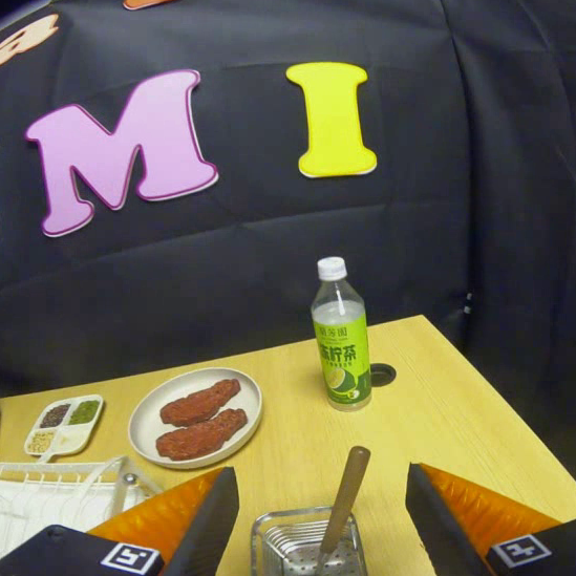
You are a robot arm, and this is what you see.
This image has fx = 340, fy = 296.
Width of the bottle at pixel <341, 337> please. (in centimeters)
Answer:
roughly 5.5 centimeters
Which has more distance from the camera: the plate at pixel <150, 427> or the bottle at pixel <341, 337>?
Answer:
the plate
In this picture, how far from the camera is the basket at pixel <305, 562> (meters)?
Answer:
roughly 0.221 meters
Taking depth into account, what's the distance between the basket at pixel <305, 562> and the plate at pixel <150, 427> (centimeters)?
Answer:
roughly 31.5 centimeters
